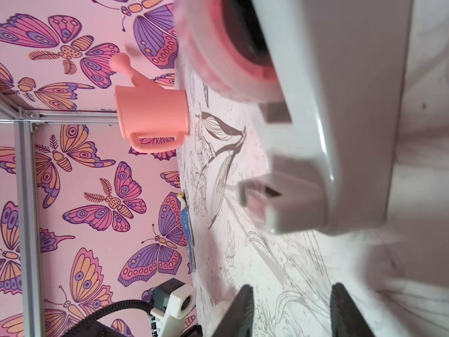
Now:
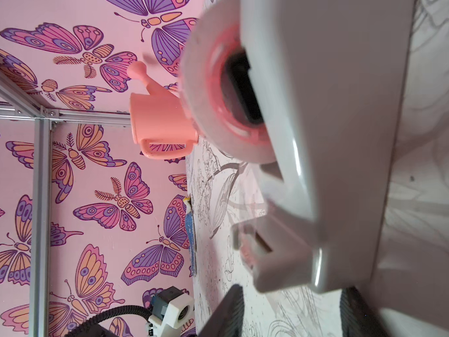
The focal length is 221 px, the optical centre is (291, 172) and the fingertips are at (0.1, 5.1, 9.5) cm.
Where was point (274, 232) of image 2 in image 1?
[283, 183]
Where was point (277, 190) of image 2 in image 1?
[284, 139]
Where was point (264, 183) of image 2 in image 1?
[269, 137]
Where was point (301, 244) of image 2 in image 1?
[313, 188]
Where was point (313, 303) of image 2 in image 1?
[322, 264]
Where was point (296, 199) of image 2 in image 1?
[306, 139]
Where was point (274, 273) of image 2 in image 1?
[285, 214]
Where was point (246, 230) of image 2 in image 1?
[254, 186]
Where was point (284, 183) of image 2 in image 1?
[293, 125]
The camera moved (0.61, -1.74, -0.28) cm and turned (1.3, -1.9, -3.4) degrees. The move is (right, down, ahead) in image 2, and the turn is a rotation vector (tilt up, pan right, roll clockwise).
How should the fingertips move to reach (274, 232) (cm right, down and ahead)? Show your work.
Same point in image 1: (283, 183)
Lens distortion: small
With the camera's turn undone = (283, 183) rotated by (-1.3, 1.9, 3.4) degrees = (290, 188)
Shift in y = 188 - 232 = -44 px
Pixels from centre = 188 - 172 = 16 px
Depth = (focal length · move down - pixels from centre · move ahead) / shift = (221 · (-1.74) - 16 · (-0.28)) / (-44) = (-384.54 - (-4.48)) / (-44) = -380.06 / (-44) = 8.6 cm
Right of the camera ≈ -0.6 cm
Down from the camera ≈ 2.2 cm
Offset = (right, down, depth) - fingertips = (-0.6, 2.2, 8.6) - (0.1, 5.1, 9.5) = (-0.7, -2.9, -0.9) cm
Between the fingers? no
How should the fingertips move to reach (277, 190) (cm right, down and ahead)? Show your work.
Same point in image 1: (284, 139)
Lens distortion: small
With the camera's turn undone = (284, 139) rotated by (-1.3, 1.9, 3.4) degrees = (293, 144)
Shift in y = 144 - 190 = -46 px
Pixels from centre = 144 - 172 = -28 px
Depth = (focal length · move down - pixels from centre · move ahead) / shift = (221 · (-1.74) - (-28) · (-0.28)) / (-46) = (-384.54 - 7.84) / (-46) = -392.38 / (-46) = 8.5 cm
Right of the camera = (x - centre x) · depth / focal length = (277 - 291) · 8.5 / 221 = -0.5 cm
Down from the camera = (y - centre y) · depth / focal length = (190 - 172) · 8.5 / 221 = 0.7 cm
Offset = (right, down, depth) - fingertips = (-0.5, 0.7, 8.5) - (0.1, 5.1, 9.5) = (-0.6, -4.4, -1.0) cm
Between the fingers? no
